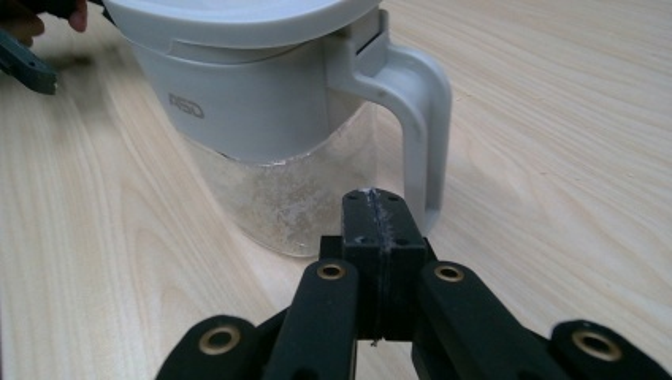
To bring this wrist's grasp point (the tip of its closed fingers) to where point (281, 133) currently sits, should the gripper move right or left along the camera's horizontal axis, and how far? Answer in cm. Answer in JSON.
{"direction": "left", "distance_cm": 2.6}

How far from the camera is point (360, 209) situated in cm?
9.4

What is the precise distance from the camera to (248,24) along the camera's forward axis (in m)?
0.077

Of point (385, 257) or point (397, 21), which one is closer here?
point (385, 257)

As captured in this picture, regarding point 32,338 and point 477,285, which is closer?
point 477,285

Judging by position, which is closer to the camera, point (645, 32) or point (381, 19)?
point (381, 19)

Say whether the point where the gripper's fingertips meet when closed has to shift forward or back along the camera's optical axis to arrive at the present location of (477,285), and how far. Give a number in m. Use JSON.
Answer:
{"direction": "back", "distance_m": 0.047}

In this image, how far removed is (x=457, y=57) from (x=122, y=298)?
0.274 metres

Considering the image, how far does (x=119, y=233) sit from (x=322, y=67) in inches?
6.23

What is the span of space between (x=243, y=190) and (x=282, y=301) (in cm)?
5.5

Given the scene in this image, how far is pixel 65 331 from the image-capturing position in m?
0.155

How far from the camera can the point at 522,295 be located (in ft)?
0.484

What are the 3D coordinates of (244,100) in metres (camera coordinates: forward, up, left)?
(0.097, 0.026, 0.025)

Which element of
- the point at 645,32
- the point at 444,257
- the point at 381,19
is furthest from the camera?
the point at 645,32

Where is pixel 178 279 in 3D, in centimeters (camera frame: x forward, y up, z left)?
(16.7, -4.3, 7.6)

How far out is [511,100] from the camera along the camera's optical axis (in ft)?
0.758

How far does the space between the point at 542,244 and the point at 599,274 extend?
0.025m

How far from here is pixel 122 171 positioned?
0.722 feet

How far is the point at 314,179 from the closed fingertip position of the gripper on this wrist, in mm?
28

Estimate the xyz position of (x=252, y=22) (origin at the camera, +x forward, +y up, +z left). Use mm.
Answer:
(77, 38, 18)

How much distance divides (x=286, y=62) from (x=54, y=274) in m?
0.174

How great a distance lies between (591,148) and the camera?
19.7cm

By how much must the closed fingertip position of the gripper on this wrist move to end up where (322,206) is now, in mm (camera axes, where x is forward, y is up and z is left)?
(30, 2, 14)

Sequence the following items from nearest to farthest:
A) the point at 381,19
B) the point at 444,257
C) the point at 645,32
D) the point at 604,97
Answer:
the point at 381,19 → the point at 444,257 → the point at 604,97 → the point at 645,32

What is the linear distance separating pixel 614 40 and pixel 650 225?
183 millimetres

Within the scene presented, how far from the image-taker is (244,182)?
0.435ft

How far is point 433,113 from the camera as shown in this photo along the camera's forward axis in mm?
110
